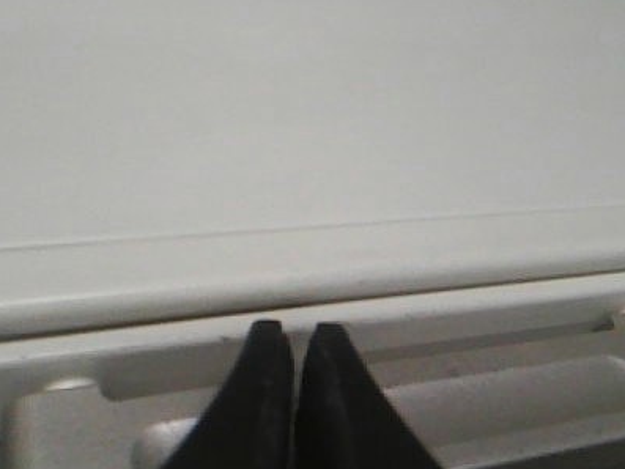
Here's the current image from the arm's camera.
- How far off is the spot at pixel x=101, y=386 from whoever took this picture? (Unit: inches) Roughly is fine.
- I'd estimate 5 inches.
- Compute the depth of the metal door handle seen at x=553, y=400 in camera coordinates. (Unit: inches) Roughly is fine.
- It's roughly 6 inches from the lens.
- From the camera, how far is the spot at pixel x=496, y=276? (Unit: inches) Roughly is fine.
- Roughly 6 inches from the viewpoint.
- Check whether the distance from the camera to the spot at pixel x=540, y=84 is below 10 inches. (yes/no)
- Yes.
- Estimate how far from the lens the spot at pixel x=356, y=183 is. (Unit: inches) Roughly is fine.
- Its depth is about 6 inches.
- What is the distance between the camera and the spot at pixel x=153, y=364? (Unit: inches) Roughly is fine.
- Somewhere near 5 inches.
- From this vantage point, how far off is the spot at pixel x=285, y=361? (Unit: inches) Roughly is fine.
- The spot at pixel x=285, y=361 sits about 4 inches away.
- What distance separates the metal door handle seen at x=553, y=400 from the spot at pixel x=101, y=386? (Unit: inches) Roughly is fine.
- 3 inches
